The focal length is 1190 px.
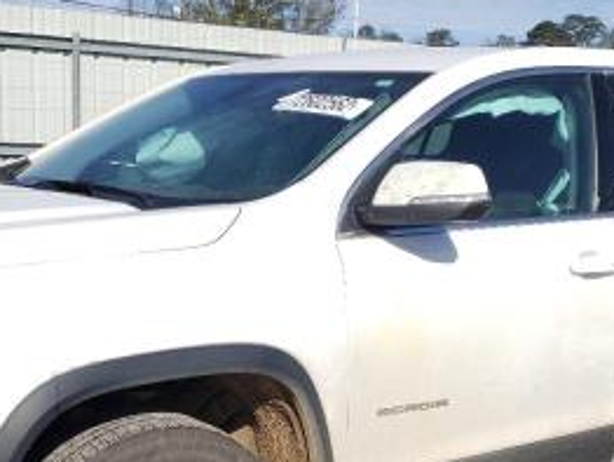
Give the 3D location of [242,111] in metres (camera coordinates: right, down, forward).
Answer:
(-0.22, -0.39, 4.02)

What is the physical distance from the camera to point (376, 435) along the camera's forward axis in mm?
3370

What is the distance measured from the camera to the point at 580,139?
13.6 ft

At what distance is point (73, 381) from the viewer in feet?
8.92

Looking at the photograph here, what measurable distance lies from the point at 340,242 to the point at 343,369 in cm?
35

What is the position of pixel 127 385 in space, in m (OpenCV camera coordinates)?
(-0.43, 0.37, 2.83)

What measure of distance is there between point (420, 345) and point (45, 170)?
151cm

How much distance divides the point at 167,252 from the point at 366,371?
0.70m

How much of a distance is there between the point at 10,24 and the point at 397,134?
9.55 m

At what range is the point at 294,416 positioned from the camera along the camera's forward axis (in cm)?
325

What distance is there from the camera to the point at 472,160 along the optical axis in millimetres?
3903

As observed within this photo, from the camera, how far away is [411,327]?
134 inches

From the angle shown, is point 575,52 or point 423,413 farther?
point 575,52

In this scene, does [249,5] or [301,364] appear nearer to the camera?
[301,364]

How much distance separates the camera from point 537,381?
12.4 feet

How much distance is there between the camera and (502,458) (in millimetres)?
3735

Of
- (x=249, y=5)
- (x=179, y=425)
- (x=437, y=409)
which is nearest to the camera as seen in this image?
(x=179, y=425)

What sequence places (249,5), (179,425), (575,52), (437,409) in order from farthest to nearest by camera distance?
1. (249,5)
2. (575,52)
3. (437,409)
4. (179,425)

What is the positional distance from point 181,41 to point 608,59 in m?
9.84

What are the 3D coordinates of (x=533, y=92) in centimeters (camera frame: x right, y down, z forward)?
(75, -45, 407)

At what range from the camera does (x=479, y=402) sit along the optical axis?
11.9 feet

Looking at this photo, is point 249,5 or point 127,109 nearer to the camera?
point 127,109

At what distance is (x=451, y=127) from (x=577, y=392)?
3.14 ft
